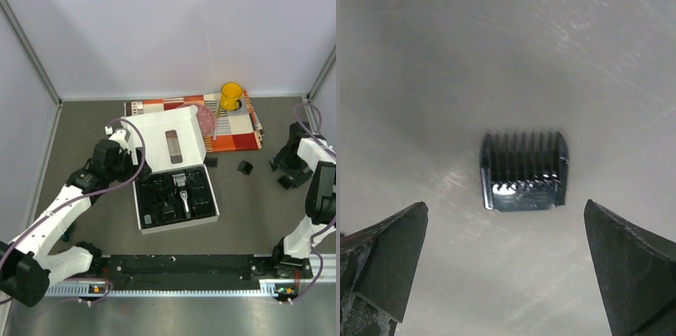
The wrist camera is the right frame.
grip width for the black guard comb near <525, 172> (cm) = 5
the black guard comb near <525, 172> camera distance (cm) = 15
